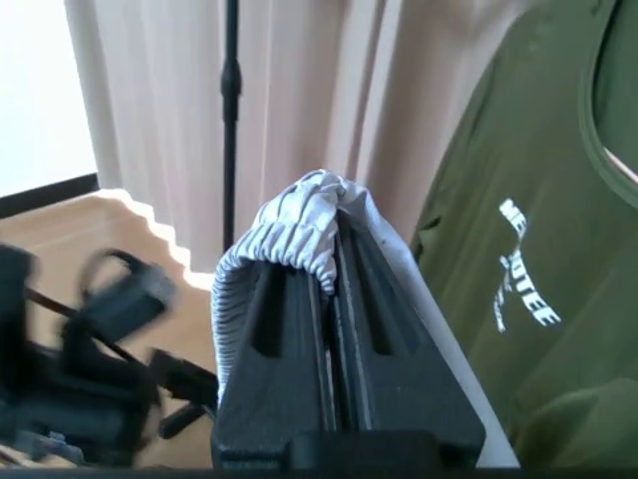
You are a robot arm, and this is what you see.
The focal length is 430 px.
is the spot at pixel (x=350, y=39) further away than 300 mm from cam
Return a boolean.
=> true
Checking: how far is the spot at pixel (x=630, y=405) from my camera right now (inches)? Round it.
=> 11 in
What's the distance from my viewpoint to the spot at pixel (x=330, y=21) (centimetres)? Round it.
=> 61 cm
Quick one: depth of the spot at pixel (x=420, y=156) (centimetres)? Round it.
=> 68 cm
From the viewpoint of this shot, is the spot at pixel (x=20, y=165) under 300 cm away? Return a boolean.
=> true
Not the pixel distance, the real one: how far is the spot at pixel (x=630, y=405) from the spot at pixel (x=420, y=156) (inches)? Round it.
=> 18 in
